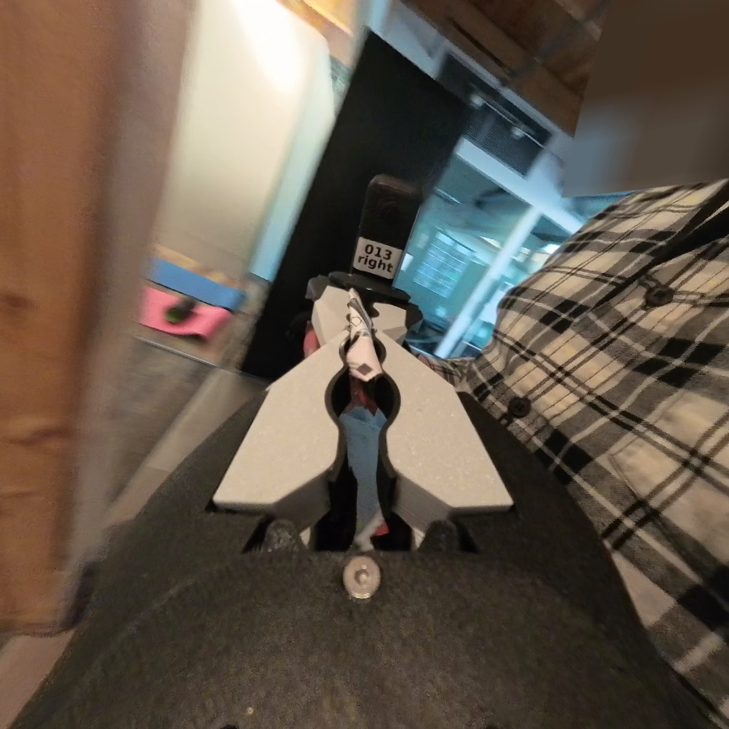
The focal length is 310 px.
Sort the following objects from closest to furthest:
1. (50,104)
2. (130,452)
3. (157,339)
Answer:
(50,104)
(130,452)
(157,339)

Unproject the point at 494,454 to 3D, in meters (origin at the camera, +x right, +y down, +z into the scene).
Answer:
(0.032, 0.022, 0.074)

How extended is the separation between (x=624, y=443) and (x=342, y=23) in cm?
322.6

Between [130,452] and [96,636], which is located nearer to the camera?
[96,636]

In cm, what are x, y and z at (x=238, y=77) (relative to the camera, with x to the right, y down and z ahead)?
(-58.4, -133.2, 141.9)

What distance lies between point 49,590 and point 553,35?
4.876 metres

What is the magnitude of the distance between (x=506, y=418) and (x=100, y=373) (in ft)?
2.134

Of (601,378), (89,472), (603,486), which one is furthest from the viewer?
(89,472)

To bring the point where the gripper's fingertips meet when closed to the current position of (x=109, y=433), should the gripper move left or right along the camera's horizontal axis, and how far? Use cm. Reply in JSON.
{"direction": "left", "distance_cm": 56.0}

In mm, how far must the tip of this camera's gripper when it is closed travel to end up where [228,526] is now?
107

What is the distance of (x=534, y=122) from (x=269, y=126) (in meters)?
3.537

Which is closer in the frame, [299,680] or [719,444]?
[299,680]

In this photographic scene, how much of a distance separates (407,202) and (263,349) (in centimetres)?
196.9

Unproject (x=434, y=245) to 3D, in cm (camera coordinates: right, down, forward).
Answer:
(95.1, -162.2, 415.4)

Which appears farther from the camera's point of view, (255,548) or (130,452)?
(130,452)

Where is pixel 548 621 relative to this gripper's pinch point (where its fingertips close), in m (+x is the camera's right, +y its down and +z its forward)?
(0.026, 0.053, -0.107)

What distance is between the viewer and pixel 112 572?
0.175 ft

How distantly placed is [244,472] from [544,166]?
4922mm

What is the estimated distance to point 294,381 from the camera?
10.0 cm

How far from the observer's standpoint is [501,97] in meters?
3.393

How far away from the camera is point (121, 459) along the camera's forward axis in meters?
1.273

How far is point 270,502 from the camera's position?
2.52 inches

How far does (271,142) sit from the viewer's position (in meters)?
1.534

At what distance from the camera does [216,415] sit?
171.3 cm

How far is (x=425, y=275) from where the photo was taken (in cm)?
433.2

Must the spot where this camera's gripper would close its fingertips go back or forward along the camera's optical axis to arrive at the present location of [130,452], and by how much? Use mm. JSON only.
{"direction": "forward", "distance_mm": 1162}

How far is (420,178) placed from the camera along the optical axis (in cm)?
168.2
